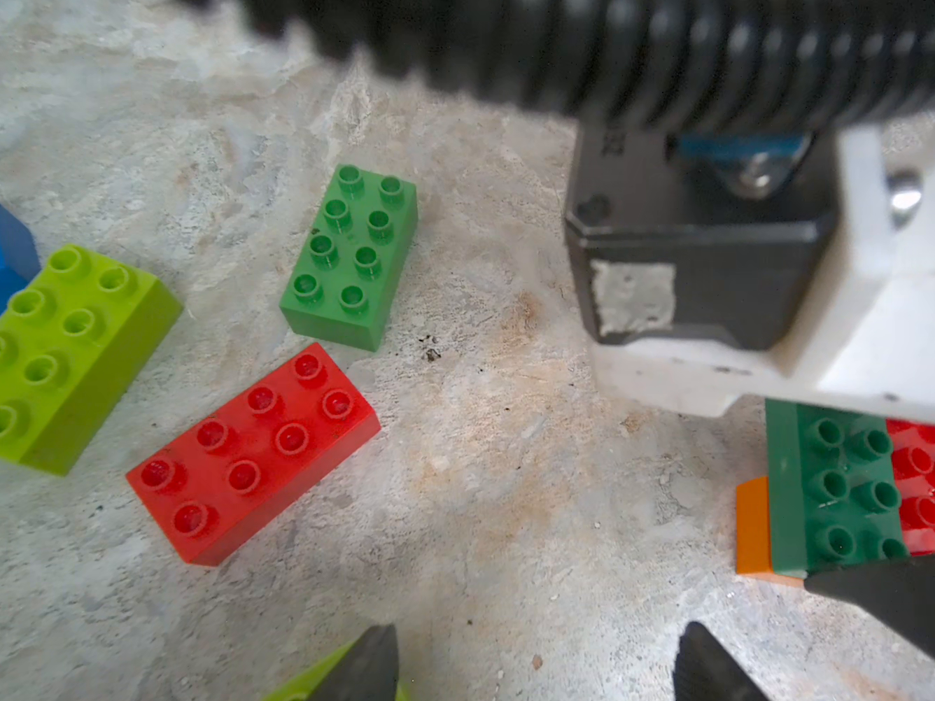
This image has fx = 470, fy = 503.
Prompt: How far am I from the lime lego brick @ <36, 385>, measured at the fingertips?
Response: 15.4 cm

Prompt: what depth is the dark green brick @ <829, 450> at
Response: 14.7 cm

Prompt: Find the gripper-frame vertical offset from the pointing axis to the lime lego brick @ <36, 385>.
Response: up: 2.5 cm

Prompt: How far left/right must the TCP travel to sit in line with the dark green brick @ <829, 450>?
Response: right: 9.1 cm

